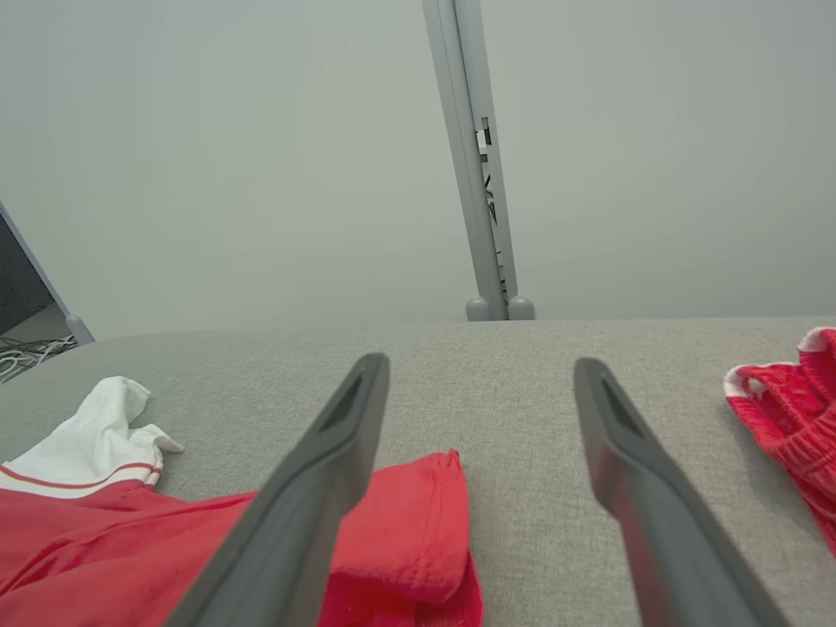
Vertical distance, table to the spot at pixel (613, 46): 19.0 centimetres.
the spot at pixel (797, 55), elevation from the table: 15.3 centimetres.
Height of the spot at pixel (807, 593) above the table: 0.0 centimetres.
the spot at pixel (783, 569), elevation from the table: 0.0 centimetres.
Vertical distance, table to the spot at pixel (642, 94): 13.5 centimetres.
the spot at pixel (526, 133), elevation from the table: 11.0 centimetres.
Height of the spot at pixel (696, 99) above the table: 12.2 centimetres.
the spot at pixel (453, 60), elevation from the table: 20.6 centimetres.
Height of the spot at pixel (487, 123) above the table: 12.8 centimetres.
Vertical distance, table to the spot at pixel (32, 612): 5.6 centimetres.
